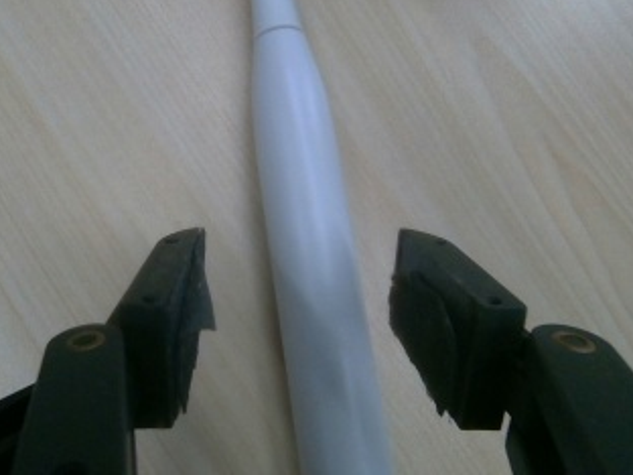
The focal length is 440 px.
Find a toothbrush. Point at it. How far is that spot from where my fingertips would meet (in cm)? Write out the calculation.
Where the fingertips would meet: at (293, 257), depth ≈ 11.2 cm
Toothbrush: at (341, 435), depth ≈ 12.1 cm
Forward = object depth - fingertip depth = 12.1 - 11.2 = 0.9 cm
Right of the fingertips ≈ 1.4 cm
Down from the fingertips ≈ 5.0 cm
Total distance = √(forward² + right² + down²) = √(0.9² + 1.4² + 5.0²) = 5.3 cm
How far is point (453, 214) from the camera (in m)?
0.156
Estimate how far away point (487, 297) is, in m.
0.071
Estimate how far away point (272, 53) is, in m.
0.141
